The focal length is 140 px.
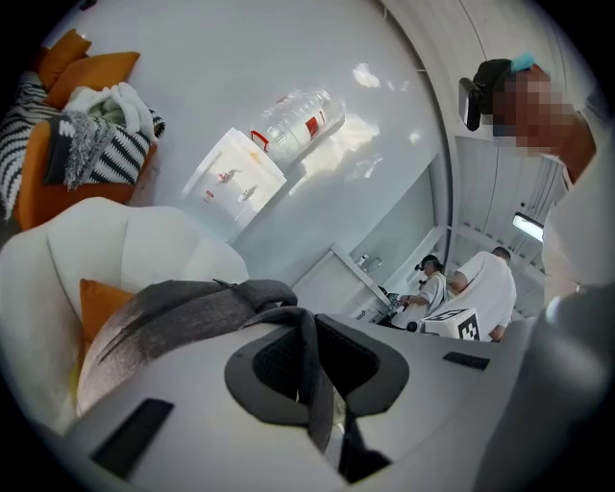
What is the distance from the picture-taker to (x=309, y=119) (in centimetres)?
50.4

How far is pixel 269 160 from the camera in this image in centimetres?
50.4

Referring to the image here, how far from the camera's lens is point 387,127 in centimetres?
90.2

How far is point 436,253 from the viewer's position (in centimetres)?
289.5

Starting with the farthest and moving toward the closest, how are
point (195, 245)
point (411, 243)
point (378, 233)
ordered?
point (411, 243) → point (378, 233) → point (195, 245)

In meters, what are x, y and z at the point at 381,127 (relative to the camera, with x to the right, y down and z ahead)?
(0.581, -0.932, 0.890)

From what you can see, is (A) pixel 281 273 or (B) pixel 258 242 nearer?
(B) pixel 258 242

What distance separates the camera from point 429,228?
2.260 m

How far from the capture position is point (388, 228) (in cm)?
168.1

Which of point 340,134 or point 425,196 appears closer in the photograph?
point 340,134

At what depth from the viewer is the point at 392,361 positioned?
1.91 inches

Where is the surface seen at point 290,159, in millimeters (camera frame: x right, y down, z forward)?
(-87, -413, 645)

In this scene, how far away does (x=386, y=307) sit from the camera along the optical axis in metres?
1.287

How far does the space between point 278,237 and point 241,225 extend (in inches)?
17.13

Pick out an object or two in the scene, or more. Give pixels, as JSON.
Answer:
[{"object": "water dispenser", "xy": [235, 179]}, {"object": "backpack", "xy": [173, 310]}]

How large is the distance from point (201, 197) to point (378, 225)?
163.0 centimetres

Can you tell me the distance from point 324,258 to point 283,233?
42.3cm

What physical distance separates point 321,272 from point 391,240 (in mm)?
1255
